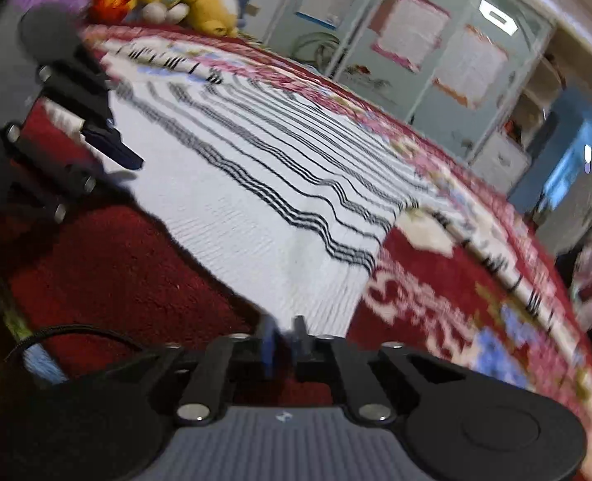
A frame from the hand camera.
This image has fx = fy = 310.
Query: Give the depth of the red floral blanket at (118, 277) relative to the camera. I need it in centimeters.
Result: That's 15.5 cm.
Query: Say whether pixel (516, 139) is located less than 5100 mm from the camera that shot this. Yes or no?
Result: Yes.
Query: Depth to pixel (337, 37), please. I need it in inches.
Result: It's 87.2 in away.
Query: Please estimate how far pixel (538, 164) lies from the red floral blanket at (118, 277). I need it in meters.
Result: About 4.334 m apart.
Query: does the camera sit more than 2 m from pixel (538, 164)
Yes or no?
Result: Yes.
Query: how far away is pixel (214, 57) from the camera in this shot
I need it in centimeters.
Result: It's 82.5 cm away.
